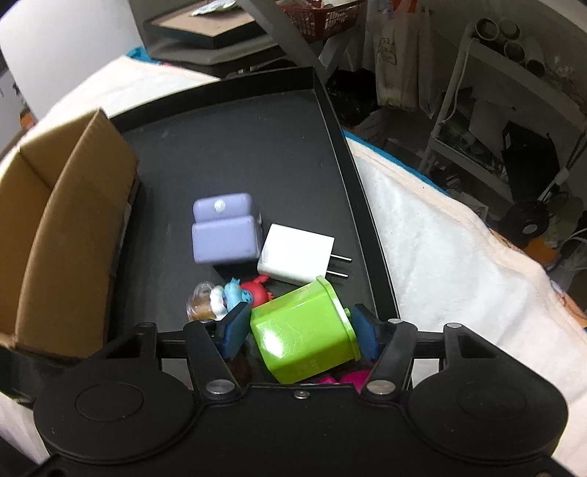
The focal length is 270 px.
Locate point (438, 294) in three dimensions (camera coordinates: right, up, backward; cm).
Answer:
(9.3, -3.6, -16.7)

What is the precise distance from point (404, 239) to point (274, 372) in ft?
0.42

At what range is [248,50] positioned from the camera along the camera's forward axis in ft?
1.48

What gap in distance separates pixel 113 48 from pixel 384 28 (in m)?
1.46

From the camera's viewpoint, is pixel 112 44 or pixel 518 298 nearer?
pixel 518 298

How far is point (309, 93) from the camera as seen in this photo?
0.28 m

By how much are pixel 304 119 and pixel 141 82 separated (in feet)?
1.13

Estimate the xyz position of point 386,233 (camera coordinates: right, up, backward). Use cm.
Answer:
(6.1, 0.6, -19.0)

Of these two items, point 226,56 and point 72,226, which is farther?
point 226,56

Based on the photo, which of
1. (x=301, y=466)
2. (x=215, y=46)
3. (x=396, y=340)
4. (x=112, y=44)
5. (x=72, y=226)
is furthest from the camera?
(x=112, y=44)

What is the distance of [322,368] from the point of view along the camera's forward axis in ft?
0.38

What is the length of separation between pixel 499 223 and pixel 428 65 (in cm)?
34.2

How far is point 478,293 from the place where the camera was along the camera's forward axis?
0.16m

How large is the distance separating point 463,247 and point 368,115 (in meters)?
0.50

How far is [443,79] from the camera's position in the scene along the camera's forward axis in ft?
1.34

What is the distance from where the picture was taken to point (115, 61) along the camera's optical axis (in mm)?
471

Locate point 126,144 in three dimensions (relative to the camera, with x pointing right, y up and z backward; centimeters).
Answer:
(-15.3, 8.5, -19.3)

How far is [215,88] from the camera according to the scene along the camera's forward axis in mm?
264

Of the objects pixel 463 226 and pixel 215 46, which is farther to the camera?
pixel 215 46

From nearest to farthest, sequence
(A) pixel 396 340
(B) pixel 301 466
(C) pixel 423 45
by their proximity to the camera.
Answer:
1. (B) pixel 301 466
2. (A) pixel 396 340
3. (C) pixel 423 45

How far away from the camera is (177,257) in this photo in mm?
197

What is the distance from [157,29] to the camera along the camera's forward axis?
45.8 cm

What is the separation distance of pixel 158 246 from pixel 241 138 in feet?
0.43
